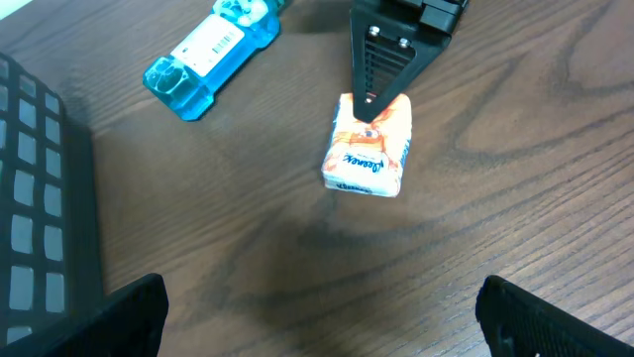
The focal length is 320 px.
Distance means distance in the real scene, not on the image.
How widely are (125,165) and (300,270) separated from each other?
0.201m

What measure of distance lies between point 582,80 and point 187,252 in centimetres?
31.8

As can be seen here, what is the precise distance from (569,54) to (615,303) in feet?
0.572

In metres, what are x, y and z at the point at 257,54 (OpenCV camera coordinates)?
(-0.061, -0.123, 0.316)

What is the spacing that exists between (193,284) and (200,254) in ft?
0.072

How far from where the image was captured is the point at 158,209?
27.2cm

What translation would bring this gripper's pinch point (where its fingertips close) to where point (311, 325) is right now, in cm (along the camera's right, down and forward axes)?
(-0.4, 6.2, 11.3)

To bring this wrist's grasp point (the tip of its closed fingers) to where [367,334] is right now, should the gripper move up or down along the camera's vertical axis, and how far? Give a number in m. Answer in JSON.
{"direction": "down", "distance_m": 0.063}

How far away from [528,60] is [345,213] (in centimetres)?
18.2

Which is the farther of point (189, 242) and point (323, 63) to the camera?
point (323, 63)

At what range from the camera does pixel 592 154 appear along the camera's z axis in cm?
20.6

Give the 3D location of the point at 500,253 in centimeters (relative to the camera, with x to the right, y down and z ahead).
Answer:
(11.3, 4.6, 19.8)

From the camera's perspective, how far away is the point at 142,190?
0.932ft

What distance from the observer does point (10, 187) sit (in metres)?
0.212

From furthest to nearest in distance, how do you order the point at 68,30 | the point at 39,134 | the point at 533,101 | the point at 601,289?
the point at 68,30 → the point at 39,134 → the point at 533,101 → the point at 601,289

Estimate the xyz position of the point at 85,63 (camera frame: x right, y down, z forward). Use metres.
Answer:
(-0.278, -0.137, 0.379)

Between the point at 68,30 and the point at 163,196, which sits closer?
the point at 163,196

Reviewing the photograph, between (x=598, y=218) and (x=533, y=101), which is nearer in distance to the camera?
(x=598, y=218)

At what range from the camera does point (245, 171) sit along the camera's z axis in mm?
267

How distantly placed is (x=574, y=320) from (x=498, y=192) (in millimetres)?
161

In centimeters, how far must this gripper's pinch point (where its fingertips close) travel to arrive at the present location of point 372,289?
12.4

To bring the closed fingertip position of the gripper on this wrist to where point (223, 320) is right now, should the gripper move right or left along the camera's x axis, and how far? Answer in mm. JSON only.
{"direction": "left", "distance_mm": 66}

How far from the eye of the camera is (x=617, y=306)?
17.4cm

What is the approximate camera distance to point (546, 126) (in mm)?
221

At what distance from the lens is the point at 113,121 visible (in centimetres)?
32.8

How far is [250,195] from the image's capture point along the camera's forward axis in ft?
0.842

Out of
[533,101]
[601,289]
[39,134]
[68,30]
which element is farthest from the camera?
[68,30]
